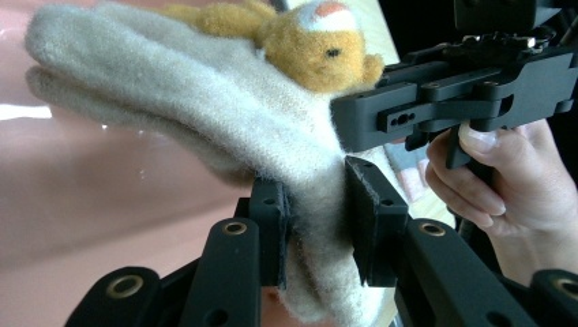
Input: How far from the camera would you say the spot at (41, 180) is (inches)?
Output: Depth: 6.3 in.
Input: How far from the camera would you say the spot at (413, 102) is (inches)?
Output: Depth: 5.3 in.
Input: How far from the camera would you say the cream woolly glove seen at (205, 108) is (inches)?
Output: Depth: 4.1 in.
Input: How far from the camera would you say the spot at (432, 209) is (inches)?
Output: Depth: 22.2 in.
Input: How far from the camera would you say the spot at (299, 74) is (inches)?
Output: Depth: 4.6 in.
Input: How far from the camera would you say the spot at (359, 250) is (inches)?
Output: Depth: 3.4 in.
